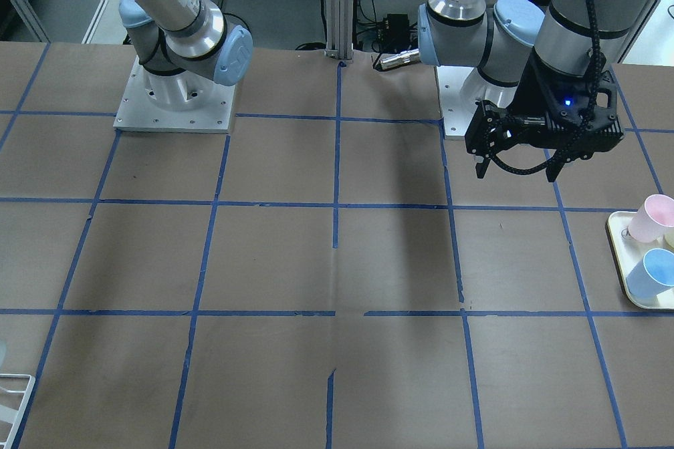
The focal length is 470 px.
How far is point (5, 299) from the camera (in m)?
0.835
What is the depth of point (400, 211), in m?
0.970
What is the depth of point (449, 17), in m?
0.899
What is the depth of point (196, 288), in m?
0.864
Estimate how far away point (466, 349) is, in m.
0.831
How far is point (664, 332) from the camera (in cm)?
86.6
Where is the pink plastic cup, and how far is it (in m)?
(658, 213), 0.943 m
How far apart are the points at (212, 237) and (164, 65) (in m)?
0.384
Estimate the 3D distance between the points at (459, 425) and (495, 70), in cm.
72.3
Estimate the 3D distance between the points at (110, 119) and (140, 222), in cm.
29.9
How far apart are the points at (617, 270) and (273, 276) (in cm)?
67.2
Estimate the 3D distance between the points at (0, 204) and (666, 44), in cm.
307.9
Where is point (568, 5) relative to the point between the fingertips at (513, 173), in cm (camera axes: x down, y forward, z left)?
-11.4, -19.9, 1.4
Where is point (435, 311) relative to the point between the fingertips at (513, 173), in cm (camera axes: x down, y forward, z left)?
21.6, 26.0, 6.5
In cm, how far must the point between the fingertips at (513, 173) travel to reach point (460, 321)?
34.8
